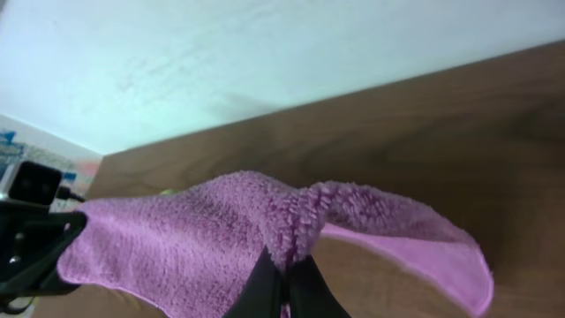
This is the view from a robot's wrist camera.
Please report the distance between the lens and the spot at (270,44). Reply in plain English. Looking through the camera, the spot at (270,44) is about 388mm away.
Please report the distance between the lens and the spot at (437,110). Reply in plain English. Looking through the camera, the spot at (437,110) is about 325mm away.
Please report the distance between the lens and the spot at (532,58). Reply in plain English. Looking through the camera, the spot at (532,58) is about 287mm away.
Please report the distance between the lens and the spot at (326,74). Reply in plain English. Looking through the camera, the spot at (326,74) is about 407mm away.
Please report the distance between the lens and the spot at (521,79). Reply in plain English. Looking through the camera, the spot at (521,79) is about 285mm away.
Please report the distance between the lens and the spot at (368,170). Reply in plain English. Looking through the camera, the spot at (368,170) is about 346mm away.
